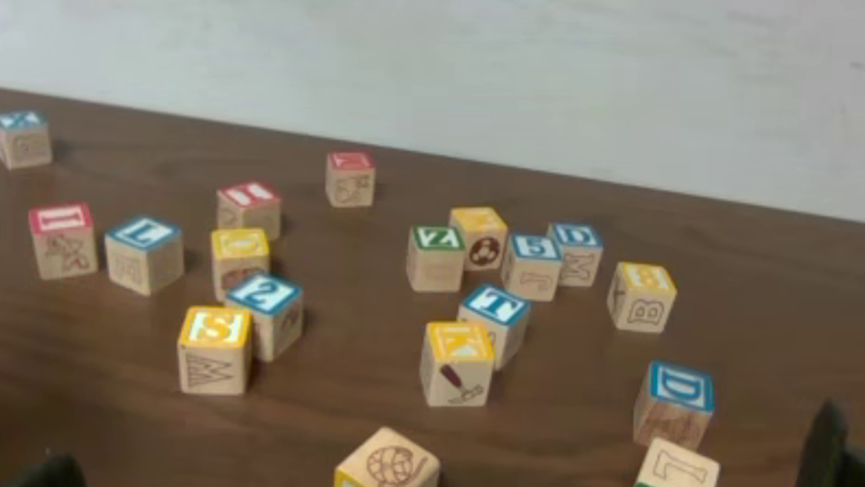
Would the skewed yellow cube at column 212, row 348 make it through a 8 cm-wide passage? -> Yes
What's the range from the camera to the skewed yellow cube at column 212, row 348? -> 32.2 cm
